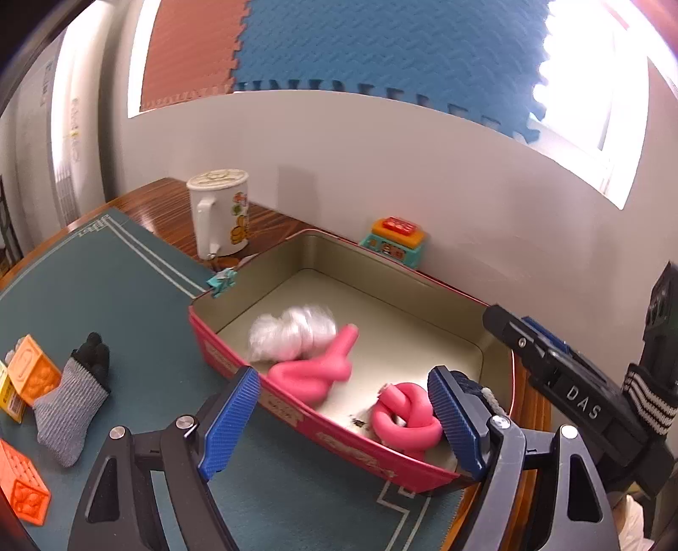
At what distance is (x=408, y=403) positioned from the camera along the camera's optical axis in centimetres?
17.5

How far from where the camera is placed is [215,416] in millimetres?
76

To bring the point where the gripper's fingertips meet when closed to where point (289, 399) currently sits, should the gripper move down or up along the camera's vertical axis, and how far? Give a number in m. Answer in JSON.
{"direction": "down", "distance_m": 0.023}

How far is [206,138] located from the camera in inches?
17.32

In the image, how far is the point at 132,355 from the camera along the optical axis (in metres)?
0.189

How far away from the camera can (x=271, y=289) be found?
0.281 metres

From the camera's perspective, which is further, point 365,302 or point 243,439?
point 365,302

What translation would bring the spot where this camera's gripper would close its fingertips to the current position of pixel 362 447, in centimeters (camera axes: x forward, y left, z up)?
(0.0, -1.2, -5.0)

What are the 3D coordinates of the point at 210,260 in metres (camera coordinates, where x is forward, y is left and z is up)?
(0.309, 0.174, 0.050)

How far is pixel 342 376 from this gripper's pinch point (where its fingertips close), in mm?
65

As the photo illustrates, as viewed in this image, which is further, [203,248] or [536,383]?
[203,248]

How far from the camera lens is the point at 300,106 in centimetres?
31.6

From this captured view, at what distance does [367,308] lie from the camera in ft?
0.946

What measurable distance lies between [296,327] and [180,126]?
64.9 centimetres

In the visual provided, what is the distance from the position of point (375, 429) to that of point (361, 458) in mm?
26

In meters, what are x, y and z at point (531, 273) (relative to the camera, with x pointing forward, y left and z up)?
(0.280, -0.251, 0.033)

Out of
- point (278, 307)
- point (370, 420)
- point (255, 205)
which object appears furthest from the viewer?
point (255, 205)

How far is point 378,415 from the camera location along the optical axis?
17.2cm

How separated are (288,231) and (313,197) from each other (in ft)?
0.226

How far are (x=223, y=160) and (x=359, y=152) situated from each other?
1.039ft

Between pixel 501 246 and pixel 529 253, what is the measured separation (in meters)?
0.040

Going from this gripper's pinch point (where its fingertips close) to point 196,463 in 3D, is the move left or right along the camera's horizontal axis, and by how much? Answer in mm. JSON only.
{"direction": "left", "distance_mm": 42}

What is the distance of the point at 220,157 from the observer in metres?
0.451

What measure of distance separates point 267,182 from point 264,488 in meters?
0.455

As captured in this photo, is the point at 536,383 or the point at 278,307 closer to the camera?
the point at 536,383

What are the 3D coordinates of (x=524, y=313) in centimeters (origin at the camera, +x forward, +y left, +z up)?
(31.1, -26.4, -2.2)

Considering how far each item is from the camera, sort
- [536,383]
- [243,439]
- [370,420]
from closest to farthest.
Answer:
1. [536,383]
2. [243,439]
3. [370,420]
